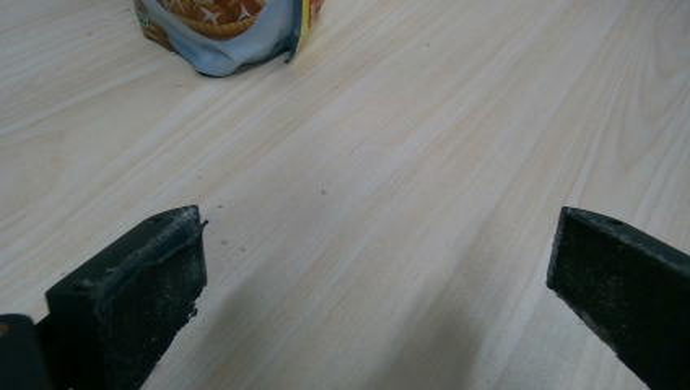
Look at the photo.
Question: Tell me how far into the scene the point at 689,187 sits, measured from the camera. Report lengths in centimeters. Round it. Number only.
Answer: 15

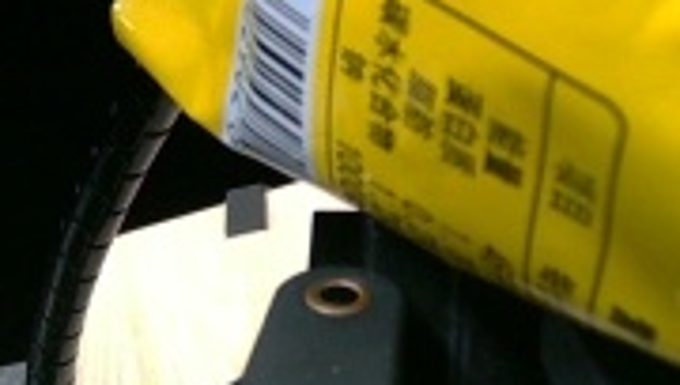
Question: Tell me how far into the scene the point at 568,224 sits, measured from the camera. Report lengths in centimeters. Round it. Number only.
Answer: 6

